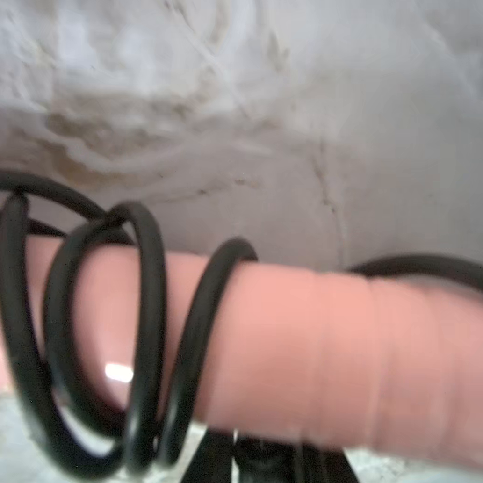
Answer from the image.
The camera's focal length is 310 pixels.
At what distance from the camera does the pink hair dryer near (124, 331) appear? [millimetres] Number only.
61
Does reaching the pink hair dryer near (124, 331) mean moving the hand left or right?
left
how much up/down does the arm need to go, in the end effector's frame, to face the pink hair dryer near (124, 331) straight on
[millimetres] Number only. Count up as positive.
46
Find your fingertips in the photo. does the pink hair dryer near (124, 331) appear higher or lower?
higher
